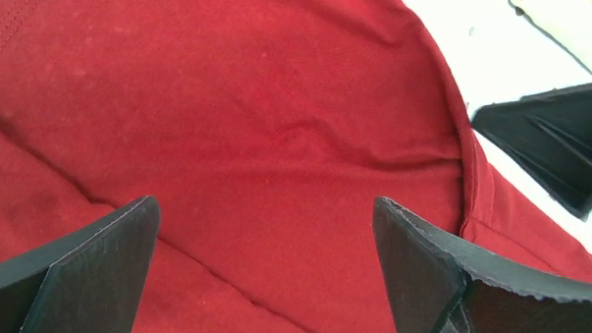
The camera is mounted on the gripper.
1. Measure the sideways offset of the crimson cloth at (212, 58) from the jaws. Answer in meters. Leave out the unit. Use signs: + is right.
-0.036
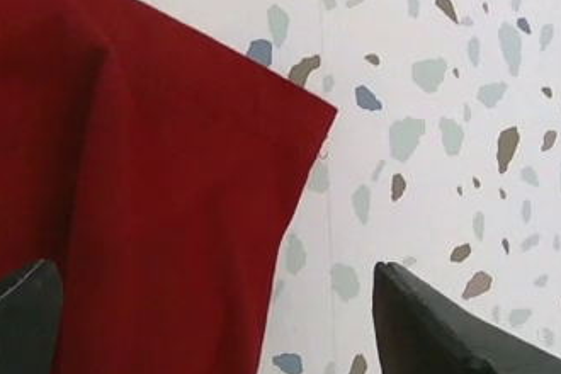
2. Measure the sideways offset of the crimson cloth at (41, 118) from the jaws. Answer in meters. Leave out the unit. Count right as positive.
-0.062
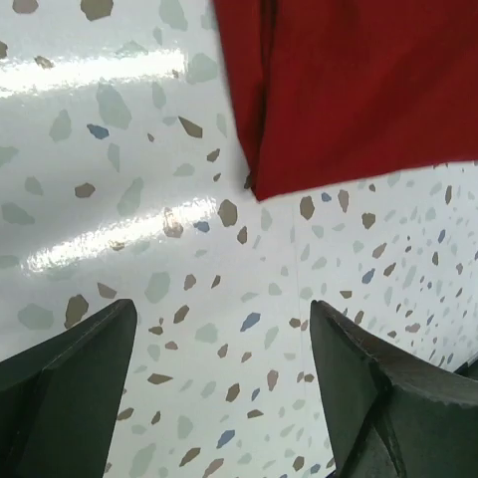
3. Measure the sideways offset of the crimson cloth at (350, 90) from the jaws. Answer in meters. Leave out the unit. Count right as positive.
0.085
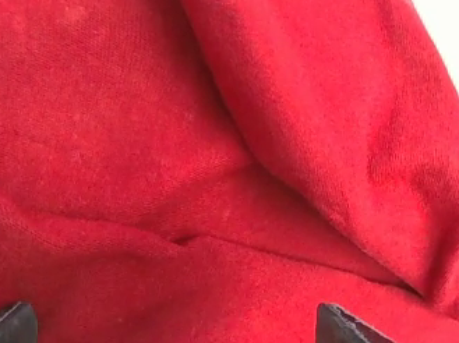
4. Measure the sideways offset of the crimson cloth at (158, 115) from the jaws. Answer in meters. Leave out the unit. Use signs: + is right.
-0.004
